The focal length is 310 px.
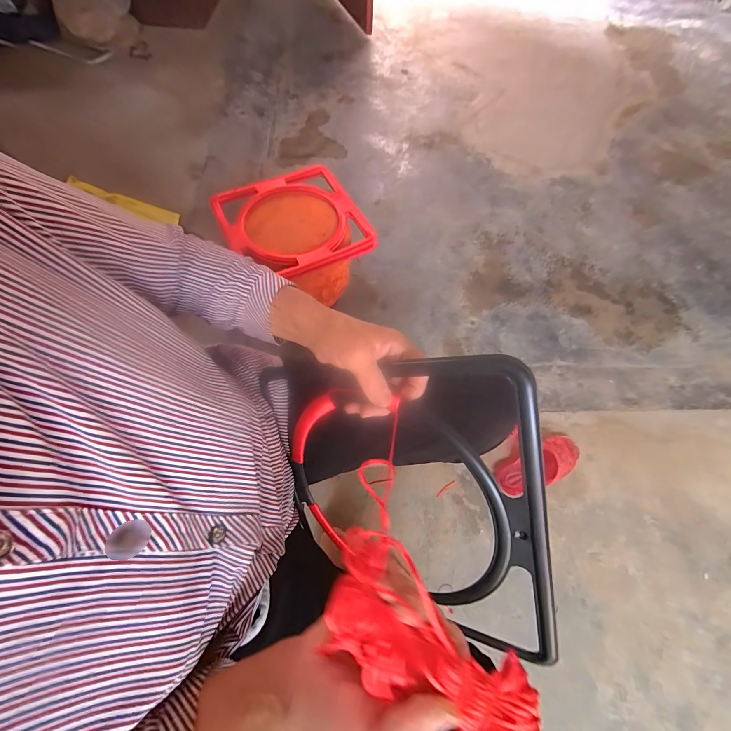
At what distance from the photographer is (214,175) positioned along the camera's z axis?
3.919ft

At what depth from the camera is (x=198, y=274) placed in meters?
0.33

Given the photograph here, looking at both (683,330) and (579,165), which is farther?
(579,165)

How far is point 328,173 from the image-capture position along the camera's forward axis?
0.86 metres

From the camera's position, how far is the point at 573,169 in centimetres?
130.2

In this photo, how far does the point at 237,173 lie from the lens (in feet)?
4.03

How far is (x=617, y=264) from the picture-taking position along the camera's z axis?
3.616ft

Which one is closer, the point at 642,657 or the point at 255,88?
the point at 642,657

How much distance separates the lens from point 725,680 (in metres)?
0.61

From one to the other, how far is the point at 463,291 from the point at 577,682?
991mm

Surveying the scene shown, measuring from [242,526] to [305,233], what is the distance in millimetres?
681

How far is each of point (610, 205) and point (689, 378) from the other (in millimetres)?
738

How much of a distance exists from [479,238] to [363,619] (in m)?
1.20

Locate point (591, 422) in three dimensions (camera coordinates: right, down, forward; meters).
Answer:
(0.606, 0.152, 0.829)

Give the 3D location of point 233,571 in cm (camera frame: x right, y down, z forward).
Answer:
(-14.0, 21.8, 32.7)

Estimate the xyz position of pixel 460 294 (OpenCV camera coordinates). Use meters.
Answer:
(0.324, -0.244, 1.061)

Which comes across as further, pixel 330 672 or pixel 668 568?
pixel 668 568

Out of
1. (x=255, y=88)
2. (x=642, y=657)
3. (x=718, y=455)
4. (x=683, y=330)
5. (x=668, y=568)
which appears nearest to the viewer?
(x=642, y=657)

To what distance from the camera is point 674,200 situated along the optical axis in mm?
1219

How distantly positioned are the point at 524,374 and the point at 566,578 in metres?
0.73

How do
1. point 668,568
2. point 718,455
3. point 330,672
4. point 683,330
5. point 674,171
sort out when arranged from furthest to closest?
point 674,171 > point 683,330 > point 718,455 > point 668,568 > point 330,672

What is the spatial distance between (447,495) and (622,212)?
1.29 m

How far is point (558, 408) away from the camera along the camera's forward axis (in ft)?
2.78
